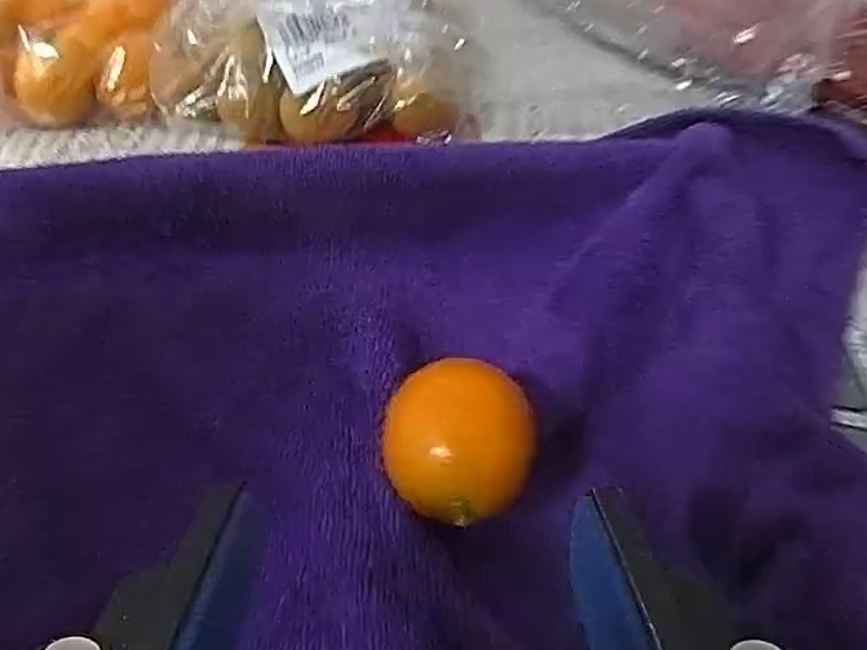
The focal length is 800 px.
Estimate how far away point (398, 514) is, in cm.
16.8
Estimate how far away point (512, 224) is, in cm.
20.5
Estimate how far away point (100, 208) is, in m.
0.21
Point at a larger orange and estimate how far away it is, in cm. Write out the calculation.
Position in the image: (460, 424)
Edges: (438, 521), (478, 360)
Apparent size = √((478 − 438)² + (521 − 360)²) = 166 px
True size ≈ 3.4 cm
Depth = focal length × true size ÷ apparent size = 800 × 3.4 ÷ 166 = 16.4 cm
